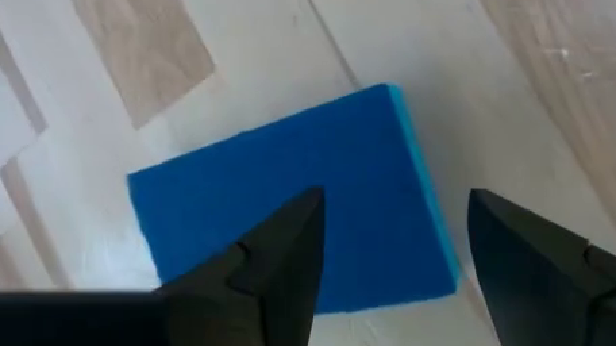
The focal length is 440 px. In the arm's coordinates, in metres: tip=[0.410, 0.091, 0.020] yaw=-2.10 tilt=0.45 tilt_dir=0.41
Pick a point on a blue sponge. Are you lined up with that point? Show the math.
Blue sponge: pixel (339, 147)
Spot straight below the gripper: (415, 190)
Gap right in the image ≈ -0.023 m
Gap up in the image ≈ 0.011 m
Image right, in the arm's axes = (cos(yaw), sin(yaw)) = (cos(-2.10), sin(-2.10)) = (-0.505, -0.863)
Image up, in the arm's axes = (-sin(yaw), cos(yaw)) = (0.863, -0.505)
Move = gap right · image right + gap up · image up = -0.023 · (-0.505, -0.863) + 0.011 · (0.863, -0.505) = (0.021, 0.014) m
Target = tip + move = (0.410, 0.091) + (0.021, 0.014) = (0.431, 0.105) m
Length of the move = √(0.021² + 0.014²) = 0.025 m
Lined up (within 0.02 m)? 0.025 ≥ 0.02, so no
